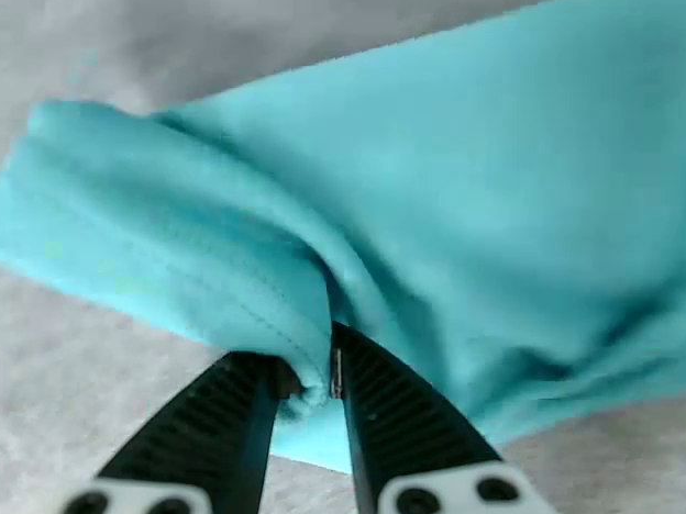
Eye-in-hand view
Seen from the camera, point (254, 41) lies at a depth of 13 centimetres.
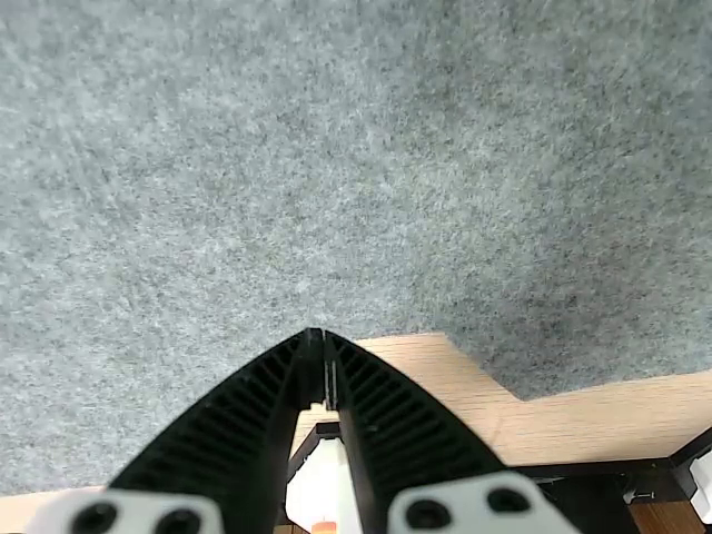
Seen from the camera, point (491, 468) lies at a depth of 8 centimetres.
